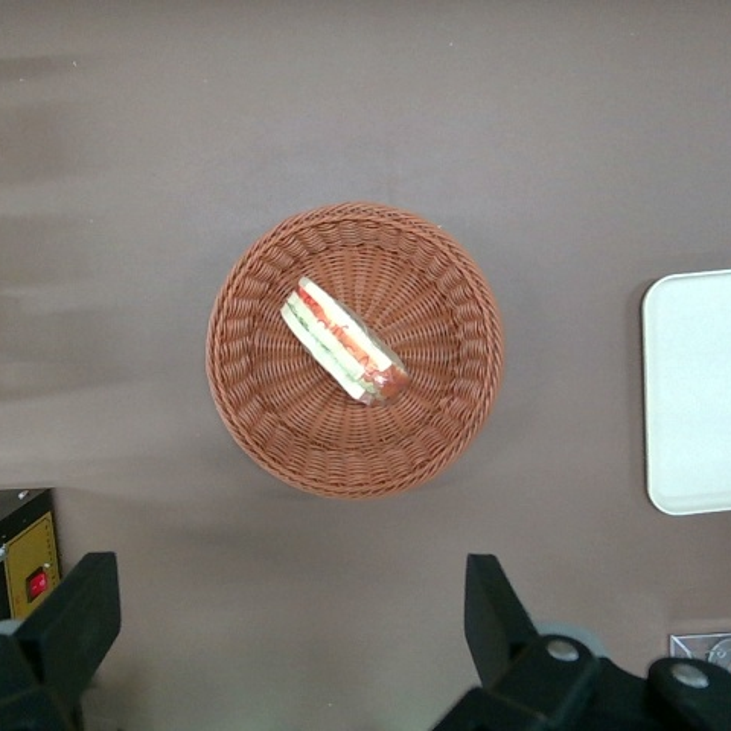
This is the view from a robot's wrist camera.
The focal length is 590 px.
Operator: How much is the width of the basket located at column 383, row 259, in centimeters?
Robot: I'd say 29.1 cm.
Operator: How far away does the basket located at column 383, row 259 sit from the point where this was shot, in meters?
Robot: Maybe 0.610 m.
